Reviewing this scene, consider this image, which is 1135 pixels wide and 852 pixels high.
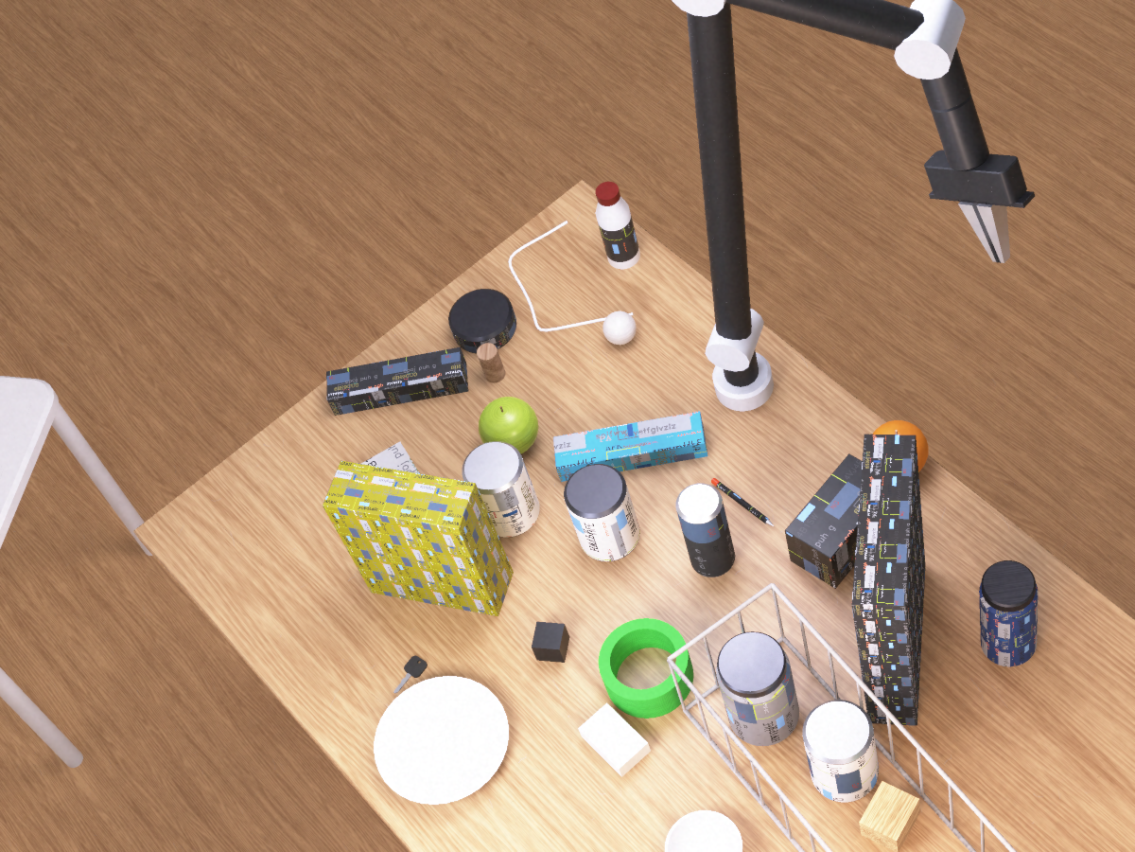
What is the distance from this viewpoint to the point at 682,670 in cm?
222.0

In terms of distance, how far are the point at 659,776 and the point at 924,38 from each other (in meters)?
0.855

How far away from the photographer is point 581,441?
7.979 ft

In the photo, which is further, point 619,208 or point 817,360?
point 817,360

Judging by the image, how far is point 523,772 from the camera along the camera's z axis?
7.352 feet

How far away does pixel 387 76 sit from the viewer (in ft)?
12.440

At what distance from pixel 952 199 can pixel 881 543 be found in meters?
0.366

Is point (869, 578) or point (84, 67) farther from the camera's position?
point (84, 67)

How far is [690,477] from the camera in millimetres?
2412

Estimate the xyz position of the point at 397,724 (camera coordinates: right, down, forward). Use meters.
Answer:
(-0.196, 0.344, 2.289)

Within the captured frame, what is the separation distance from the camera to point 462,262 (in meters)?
3.506

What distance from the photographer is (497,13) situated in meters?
3.829

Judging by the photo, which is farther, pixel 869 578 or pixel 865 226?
pixel 865 226

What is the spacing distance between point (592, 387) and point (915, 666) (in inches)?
23.67

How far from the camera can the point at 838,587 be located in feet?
7.527

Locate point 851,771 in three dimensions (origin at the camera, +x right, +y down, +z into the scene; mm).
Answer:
(298, 361, 2080)

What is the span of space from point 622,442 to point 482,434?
0.174m
